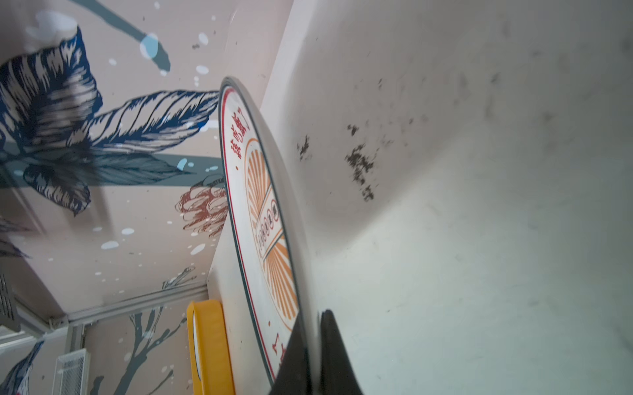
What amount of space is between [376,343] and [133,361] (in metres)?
0.86

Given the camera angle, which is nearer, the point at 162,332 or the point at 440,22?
the point at 440,22

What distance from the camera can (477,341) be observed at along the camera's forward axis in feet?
0.42

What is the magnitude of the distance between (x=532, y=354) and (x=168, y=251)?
0.74 meters

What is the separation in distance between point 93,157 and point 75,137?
0.04 m

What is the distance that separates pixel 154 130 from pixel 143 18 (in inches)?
5.89

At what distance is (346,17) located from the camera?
19.8 centimetres

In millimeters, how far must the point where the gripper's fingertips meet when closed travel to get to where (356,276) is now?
118

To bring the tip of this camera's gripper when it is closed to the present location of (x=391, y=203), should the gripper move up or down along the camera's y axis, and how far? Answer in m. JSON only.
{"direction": "up", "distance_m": 0.044}

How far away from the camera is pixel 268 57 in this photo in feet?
1.07

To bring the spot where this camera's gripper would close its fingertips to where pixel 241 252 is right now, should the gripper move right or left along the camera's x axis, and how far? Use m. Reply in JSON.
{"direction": "left", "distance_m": 0.068}

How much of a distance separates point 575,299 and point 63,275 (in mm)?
846

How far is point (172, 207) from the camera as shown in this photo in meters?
0.50

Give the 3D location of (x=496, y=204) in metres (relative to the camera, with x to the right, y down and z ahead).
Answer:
(0.096, 0.005, 0.118)

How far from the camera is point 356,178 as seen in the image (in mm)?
198

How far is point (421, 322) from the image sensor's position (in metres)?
0.15

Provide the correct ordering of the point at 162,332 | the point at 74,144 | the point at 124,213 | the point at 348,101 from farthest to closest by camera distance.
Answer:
1. the point at 162,332
2. the point at 124,213
3. the point at 74,144
4. the point at 348,101

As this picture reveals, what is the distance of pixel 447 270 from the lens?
140 millimetres

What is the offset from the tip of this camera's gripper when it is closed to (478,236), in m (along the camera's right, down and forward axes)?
(0.093, -0.028, 0.031)

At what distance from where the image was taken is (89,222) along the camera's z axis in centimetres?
44.3

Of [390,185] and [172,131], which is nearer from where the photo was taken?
[390,185]

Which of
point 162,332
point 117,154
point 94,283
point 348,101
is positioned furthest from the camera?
point 162,332

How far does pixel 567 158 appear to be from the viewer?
0.319ft

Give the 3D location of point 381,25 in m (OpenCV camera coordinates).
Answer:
(0.051, -0.120, 0.169)

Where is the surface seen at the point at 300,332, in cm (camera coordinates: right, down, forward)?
(-0.5, 4.3, 7.3)

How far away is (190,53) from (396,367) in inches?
15.51
